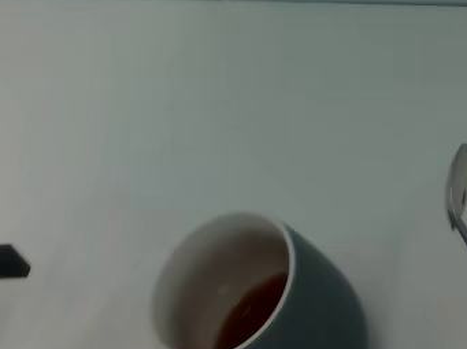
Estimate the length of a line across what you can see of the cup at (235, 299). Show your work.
Physical span ~ 10.1 cm
Edge pixels: (154, 299), (356, 299)
Apparent span = 356 - 154 = 202 px
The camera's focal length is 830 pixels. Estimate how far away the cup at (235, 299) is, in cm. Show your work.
Depth = focal length * physical span / apparent span = 830 * 10.1 / 202 = 41.5 cm
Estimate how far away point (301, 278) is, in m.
0.378
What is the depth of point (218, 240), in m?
0.426
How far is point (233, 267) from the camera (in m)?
0.438
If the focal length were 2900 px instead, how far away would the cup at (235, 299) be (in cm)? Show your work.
Depth = focal length * physical span / apparent span = 2900 * 10.1 / 202 = 145.0 cm
